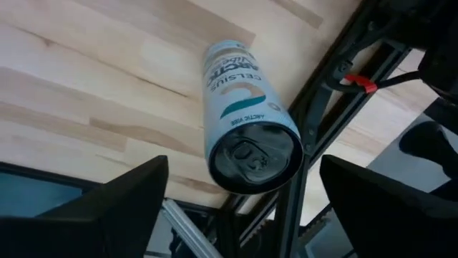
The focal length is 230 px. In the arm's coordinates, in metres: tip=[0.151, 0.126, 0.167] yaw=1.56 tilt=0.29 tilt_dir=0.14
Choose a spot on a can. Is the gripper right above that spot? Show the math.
Can: at (246, 117)
Spot straight below the gripper: (245, 138)
Error right in the picture ~ 0.000 m
Error up in the picture ~ 0.012 m
Picture right, in the arm's axes = (cos(yaw), sin(yaw)) = (cos(1.56), sin(1.56)) = (0.011, 1.000)
Picture up, in the arm's axes = (-sin(yaw), cos(yaw)) = (-1.000, 0.011)
Move = error right * picture right + error up * picture up = 0.000 * (0.011, 1.000) + 0.012 * (-1.000, 0.011) = (-0.012, 0.000) m
New position = tip + move = (0.151, 0.126) + (-0.012, 0.000) = (0.139, 0.126) m
Distance to move = sqrt((-0.012)**2 + 0.000**2) = 0.012 m
Lined up (within 0.02 m)? 0.012 < 0.02, so yes
